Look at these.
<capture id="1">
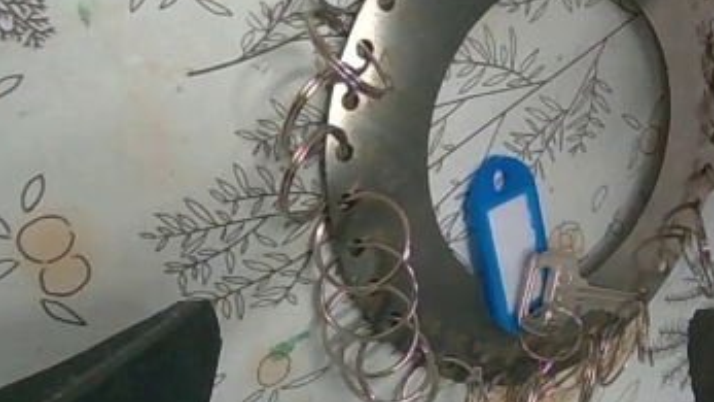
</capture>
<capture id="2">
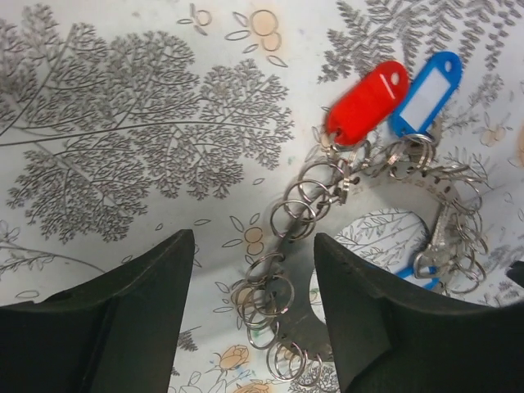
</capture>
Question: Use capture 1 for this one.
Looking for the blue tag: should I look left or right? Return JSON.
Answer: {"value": "right"}

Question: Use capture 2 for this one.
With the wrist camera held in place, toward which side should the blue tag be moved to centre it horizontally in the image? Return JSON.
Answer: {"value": "left"}

